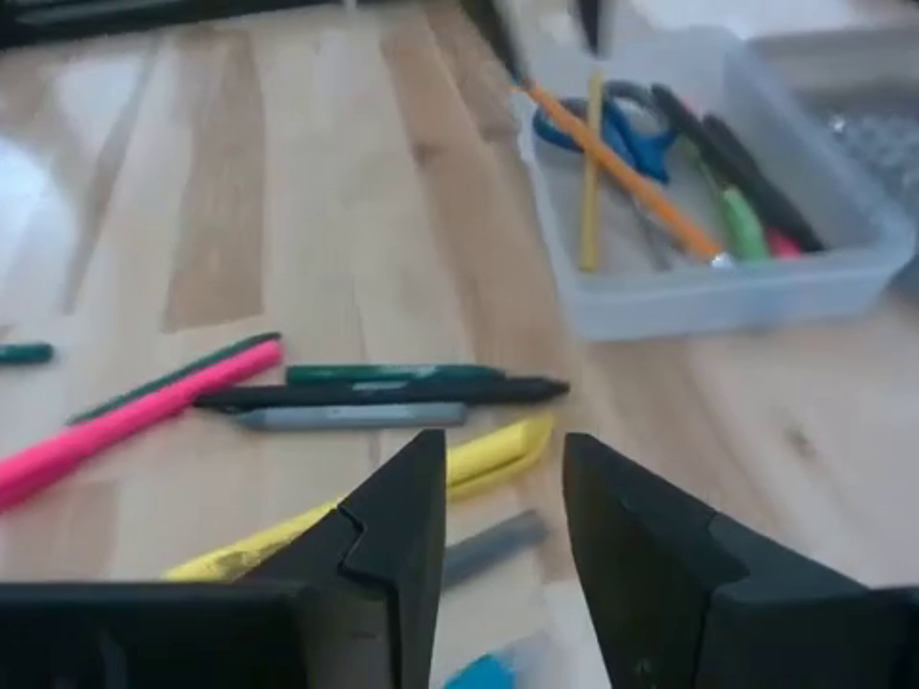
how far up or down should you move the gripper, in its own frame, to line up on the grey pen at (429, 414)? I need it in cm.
5 cm down
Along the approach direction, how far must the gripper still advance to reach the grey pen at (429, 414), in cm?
about 11 cm
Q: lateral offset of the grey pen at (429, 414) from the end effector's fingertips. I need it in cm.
2 cm left
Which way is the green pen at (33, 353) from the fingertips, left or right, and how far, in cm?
19 cm left
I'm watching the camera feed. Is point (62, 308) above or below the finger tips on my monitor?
above
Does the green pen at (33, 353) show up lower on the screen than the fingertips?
no
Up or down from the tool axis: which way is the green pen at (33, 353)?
down
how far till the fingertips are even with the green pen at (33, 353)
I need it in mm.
about 156 mm
